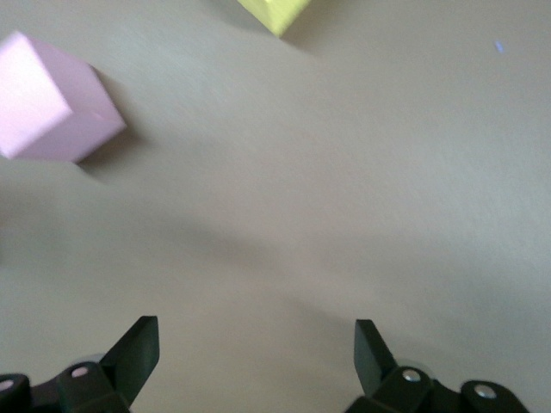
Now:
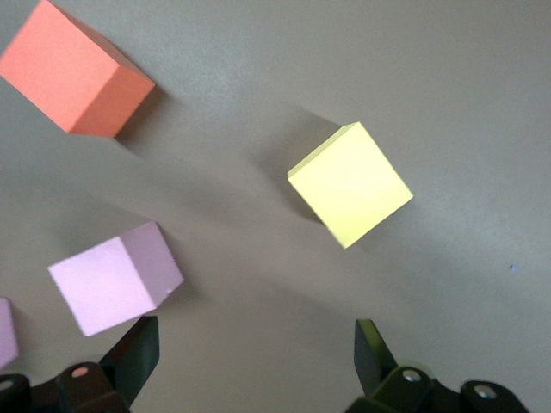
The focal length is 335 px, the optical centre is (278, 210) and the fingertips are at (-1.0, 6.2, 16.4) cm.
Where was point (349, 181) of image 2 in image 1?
out of view
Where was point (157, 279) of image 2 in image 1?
[80, 93]
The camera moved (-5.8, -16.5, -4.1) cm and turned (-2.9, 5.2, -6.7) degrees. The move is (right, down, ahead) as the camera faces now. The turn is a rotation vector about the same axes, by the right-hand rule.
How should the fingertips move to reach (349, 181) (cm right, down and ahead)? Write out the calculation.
Match in image 1: out of view, so can't triangulate
Depth by eye: about 22.4 cm
Right of the camera = (x - centre x) * depth / focal length = (349 - 278) * 22.4 / 335 = 4.7 cm
Down from the camera = (y - centre y) * depth / focal length = (181 - 210) * 22.4 / 335 = -1.9 cm
Offset = (right, down, depth) - fingertips = (4.7, -1.9, 22.4) - (-1.0, 6.2, 16.4) = (5.7, -8.1, 6.0) cm
Between the fingers? no
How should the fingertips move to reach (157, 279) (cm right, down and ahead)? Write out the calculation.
Match in image 1: (80, 93)
Lens distortion: small
Corrected for the turn = (80, 93) rotated by (2.9, -5.2, 6.7) degrees = (49, 40)
Shift in y = 40 - 279 = -239 px
Pixels from centre = 40 - 210 = -170 px
Depth = (focal length * move down - pixels from centre * move ahead) / shift = (335 * (-16.5) - (-170) * (-4.1)) / (-239) = (-5527.5 - 697) / (-239) = -6224.5 / (-239) = 26.0 cm
Right of the camera = (x - centre x) * depth / focal length = (157 - 278) * 26.0 / 335 = -9.4 cm
Down from the camera = (y - centre y) * depth / focal length = (279 - 210) * 26.0 / 335 = 5.4 cm
Offset = (right, down, depth) - fingertips = (-9.4, 5.4, 26.0) - (-1.0, 6.2, 16.4) = (-8.4, -0.8, 9.6) cm
Between the fingers? no
